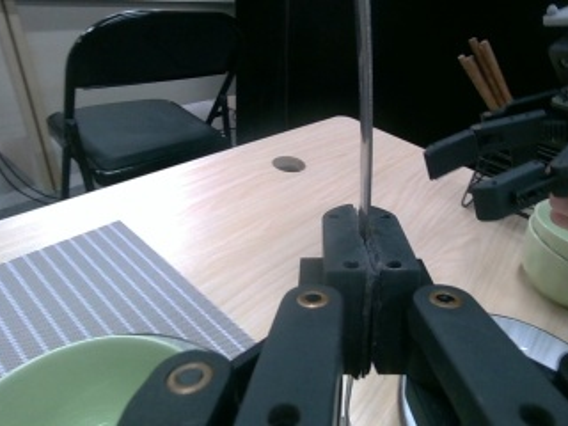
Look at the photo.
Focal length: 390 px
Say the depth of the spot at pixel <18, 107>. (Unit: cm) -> ~131.7 cm
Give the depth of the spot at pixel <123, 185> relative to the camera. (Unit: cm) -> ~48.0 cm
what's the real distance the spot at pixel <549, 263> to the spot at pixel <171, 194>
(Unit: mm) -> ~419 mm
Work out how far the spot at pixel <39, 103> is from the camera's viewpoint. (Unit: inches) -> ~52.7 in
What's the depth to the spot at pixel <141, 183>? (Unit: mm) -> ~486 mm
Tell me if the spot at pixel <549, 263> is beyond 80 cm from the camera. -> no
